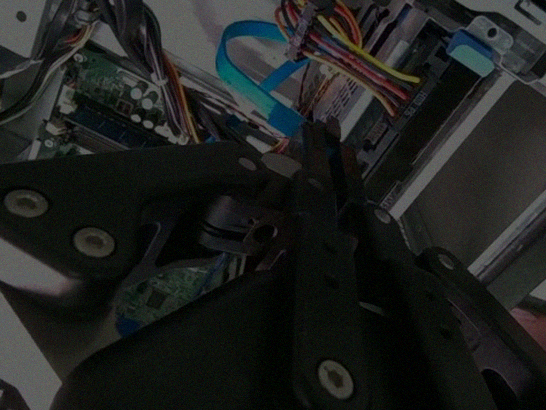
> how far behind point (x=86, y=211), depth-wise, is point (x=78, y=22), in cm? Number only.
18.4
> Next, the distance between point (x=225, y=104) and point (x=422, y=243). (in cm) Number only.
14.7
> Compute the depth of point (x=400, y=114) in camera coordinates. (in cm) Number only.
16.4
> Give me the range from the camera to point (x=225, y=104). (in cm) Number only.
27.6
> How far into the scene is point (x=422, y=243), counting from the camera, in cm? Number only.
27.8
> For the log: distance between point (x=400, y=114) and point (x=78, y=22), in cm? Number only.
20.0
